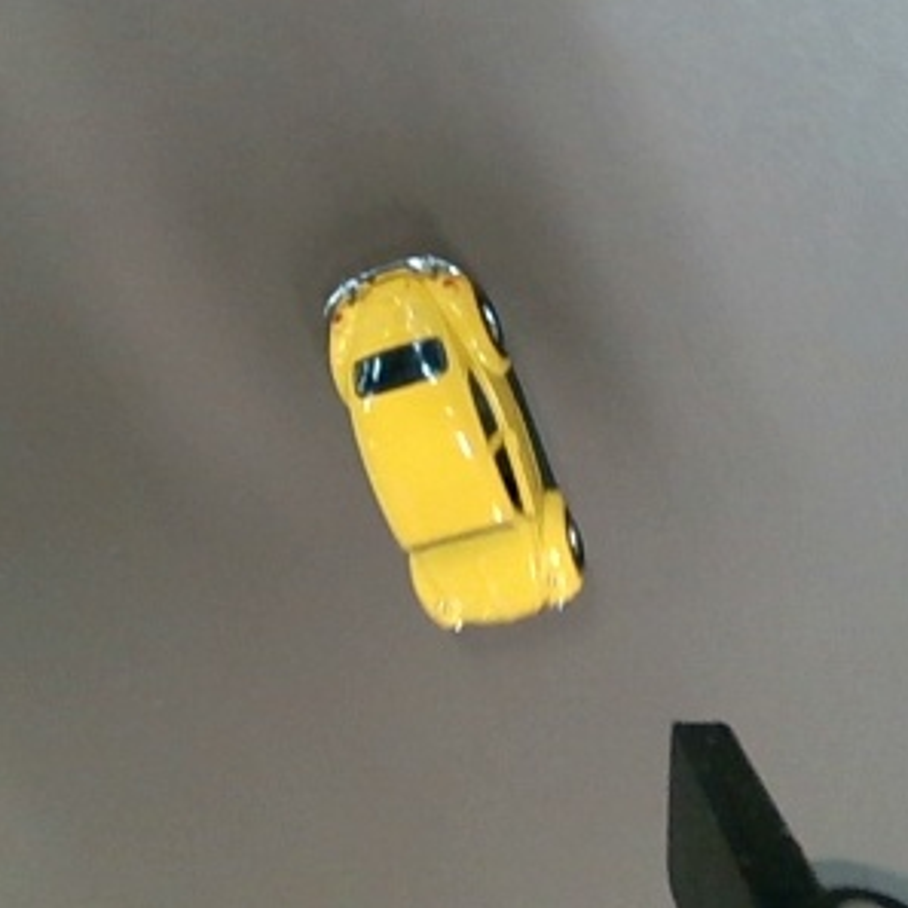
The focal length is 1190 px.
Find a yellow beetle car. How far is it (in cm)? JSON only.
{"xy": [454, 454], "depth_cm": 30.6}
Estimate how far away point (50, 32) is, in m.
0.333
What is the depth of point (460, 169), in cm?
32.3
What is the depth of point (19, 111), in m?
0.341
